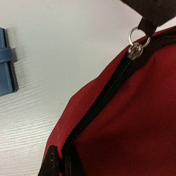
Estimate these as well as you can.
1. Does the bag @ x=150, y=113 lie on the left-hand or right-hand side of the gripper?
My answer: right.
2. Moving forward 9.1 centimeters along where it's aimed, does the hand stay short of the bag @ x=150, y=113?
Nope
